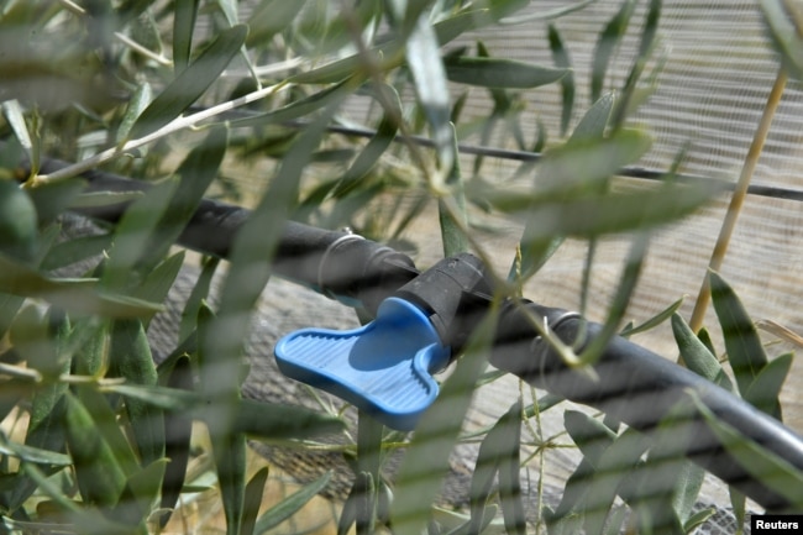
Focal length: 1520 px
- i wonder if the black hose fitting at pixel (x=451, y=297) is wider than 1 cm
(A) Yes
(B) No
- A
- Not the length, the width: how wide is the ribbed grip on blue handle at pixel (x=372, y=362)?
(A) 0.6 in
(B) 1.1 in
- B
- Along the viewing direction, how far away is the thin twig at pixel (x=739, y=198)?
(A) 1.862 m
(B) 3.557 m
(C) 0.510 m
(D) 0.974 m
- C
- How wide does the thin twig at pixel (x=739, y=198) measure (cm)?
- 0.4 cm
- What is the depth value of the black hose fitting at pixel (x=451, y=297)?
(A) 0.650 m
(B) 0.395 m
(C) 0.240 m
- B
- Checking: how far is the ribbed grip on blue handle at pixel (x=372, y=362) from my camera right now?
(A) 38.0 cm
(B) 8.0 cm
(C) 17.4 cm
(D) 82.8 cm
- A
